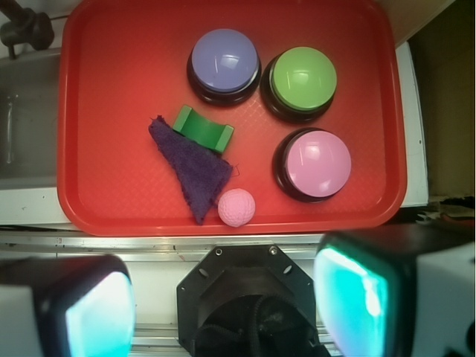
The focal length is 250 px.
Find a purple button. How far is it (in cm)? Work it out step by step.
Position in the image: (225, 63)
Edges: (190, 62), (258, 62)
Size in pixels = 258 - 190 = 68 px
Actual size ~ 7.3 cm
Depth = focal length * actual size / size in pixels = 250 * 7.3 / 68 = 26.8 cm
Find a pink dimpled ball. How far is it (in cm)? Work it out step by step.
Position in the image: (236, 207)
Edges: (236, 188), (236, 227)
Size in pixels = 227 - 188 = 39 px
Actual size ~ 4.2 cm
Depth = focal length * actual size / size in pixels = 250 * 4.2 / 39 = 26.9 cm
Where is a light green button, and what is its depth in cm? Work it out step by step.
Position in the image: (302, 80)
Edges: (275, 61), (332, 98)
Size in pixels = sqrt((332 - 275)**2 + (98 - 61)**2) = 68 px
Actual size ~ 7.3 cm
Depth = focal length * actual size / size in pixels = 250 * 7.3 / 68 = 26.8 cm
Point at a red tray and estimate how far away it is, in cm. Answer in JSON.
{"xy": [112, 112], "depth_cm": 28.7}
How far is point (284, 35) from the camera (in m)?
0.30
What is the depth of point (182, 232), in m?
0.27
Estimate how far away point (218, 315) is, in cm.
20.0
